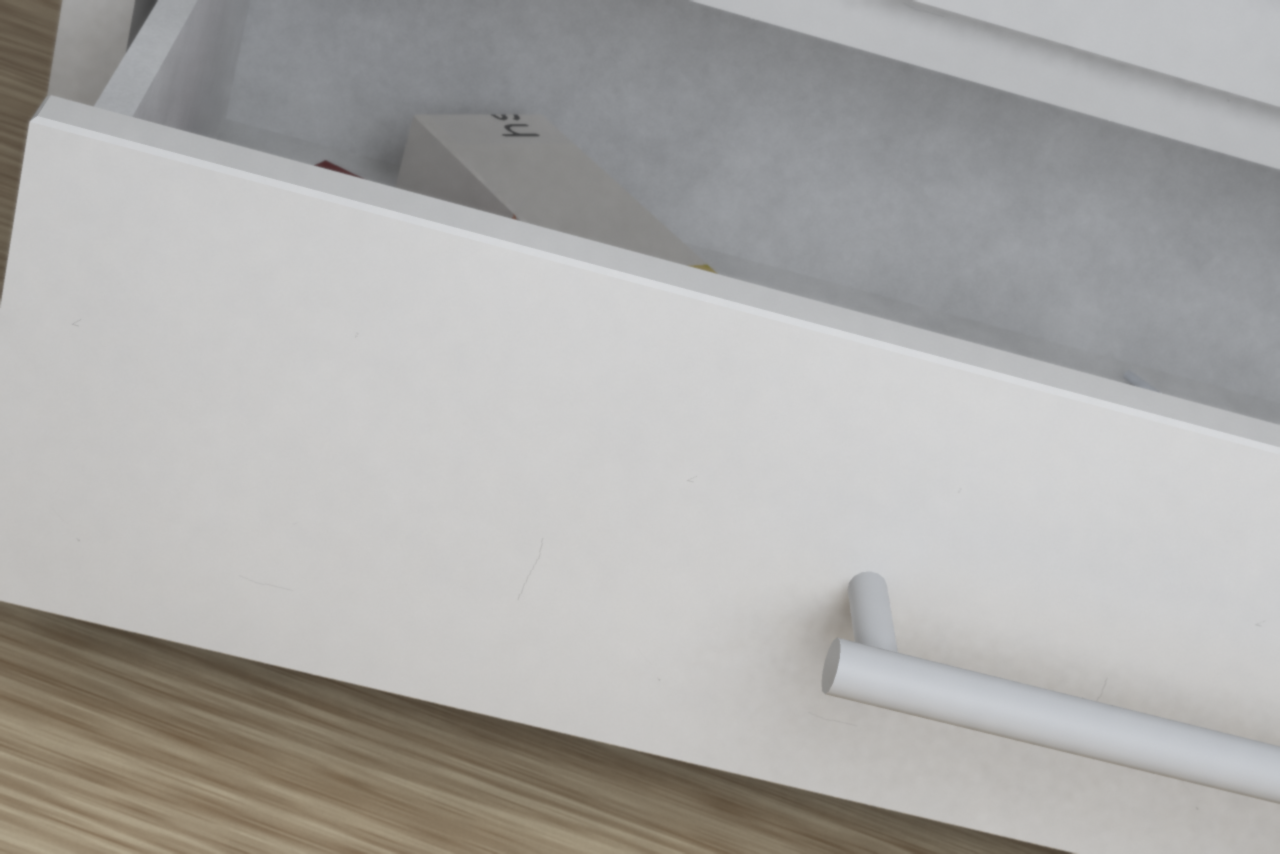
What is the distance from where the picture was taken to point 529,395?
0.407 meters

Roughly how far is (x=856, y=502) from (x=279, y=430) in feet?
0.374

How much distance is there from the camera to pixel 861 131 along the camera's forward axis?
652mm

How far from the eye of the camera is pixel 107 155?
0.382 metres

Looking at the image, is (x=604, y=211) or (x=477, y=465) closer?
(x=477, y=465)

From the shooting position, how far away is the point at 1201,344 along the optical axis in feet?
2.261

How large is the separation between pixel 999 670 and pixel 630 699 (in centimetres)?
7.7

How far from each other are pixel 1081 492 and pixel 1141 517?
14 millimetres

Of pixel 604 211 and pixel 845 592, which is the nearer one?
pixel 845 592

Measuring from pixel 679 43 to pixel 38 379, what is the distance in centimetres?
28.5

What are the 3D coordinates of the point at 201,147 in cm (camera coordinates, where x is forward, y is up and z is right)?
(38.8, 5.1, -8.0)

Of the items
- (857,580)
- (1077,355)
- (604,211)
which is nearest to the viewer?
(857,580)

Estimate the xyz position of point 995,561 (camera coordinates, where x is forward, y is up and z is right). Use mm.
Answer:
(426, -27, 71)

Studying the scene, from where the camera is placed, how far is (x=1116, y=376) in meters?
0.681

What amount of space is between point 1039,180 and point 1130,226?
0.034m

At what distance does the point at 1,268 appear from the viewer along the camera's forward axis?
580 mm

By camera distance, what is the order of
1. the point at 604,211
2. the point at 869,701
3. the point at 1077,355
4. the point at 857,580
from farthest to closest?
the point at 1077,355, the point at 604,211, the point at 857,580, the point at 869,701

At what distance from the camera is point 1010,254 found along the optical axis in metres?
0.673

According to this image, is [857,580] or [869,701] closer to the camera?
[869,701]

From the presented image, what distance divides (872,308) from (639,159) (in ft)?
0.287

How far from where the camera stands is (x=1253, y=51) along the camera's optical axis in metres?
0.524

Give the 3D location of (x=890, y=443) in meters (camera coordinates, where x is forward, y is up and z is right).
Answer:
(0.412, -0.003, 0.049)

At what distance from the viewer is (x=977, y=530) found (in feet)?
1.385
